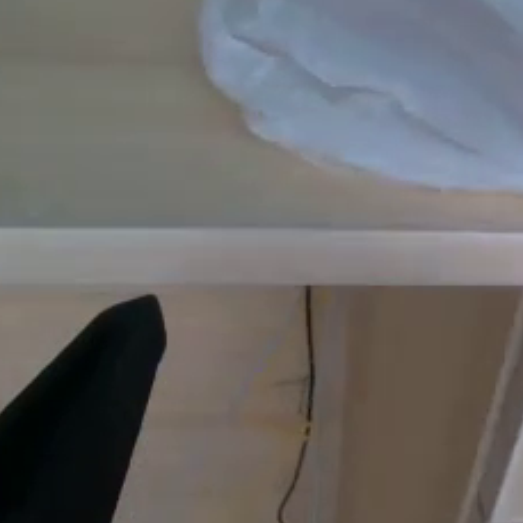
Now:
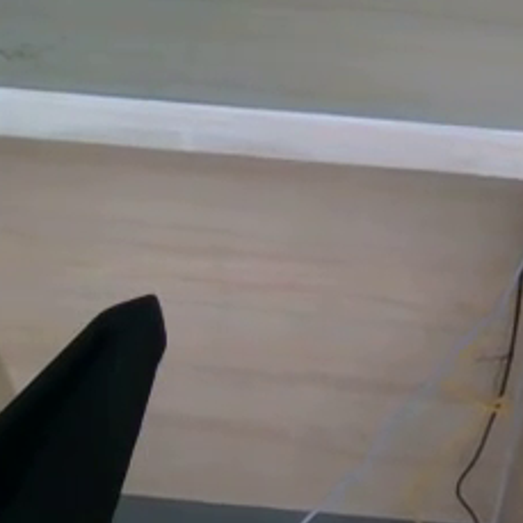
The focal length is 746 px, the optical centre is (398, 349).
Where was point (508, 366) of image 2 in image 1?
[312, 386]
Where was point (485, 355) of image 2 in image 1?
[285, 377]
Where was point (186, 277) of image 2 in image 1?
out of view
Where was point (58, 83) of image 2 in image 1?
out of view
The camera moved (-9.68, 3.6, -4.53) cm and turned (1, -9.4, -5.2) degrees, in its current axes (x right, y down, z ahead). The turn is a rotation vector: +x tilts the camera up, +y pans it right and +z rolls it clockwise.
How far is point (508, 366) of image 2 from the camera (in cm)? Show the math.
In image 1: (312, 386)
Lens distortion: small
Without the rotation = (312, 386) rotated by (-1, 9.4, 5.2) degrees = (431, 396)
Parallax in x = 431 − 508 = -77 px
Pixels from centre = 431 − 398 = 33 px
Depth = (focal length × move right − pixels from centre × move ahead) ÷ parallax = (746 × (-9.68) − 33 × (-4.53)) ÷ (-77) = (-7221.28 − (-149.49)) ÷ (-77) = -7071.79 ÷ (-77) = 91.8 cm
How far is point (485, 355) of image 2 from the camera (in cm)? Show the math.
In image 1: (285, 377)
Lens distortion: small
Without the rotation = (285, 377) rotated by (-1, 9.4, 5.2) degrees = (405, 385)
Parallax in x = 405 − 485 = -80 px
Pixels from centre = 405 − 398 = 7 px
Depth = (focal length × move right − pixels from centre × move ahead) ÷ parallax = (746 × (-9.68) − 7 × (-4.53)) ÷ (-80) = (-7221.28 − (-31.71)) ÷ (-80) = -7189.57 ÷ (-80) = 89.9 cm
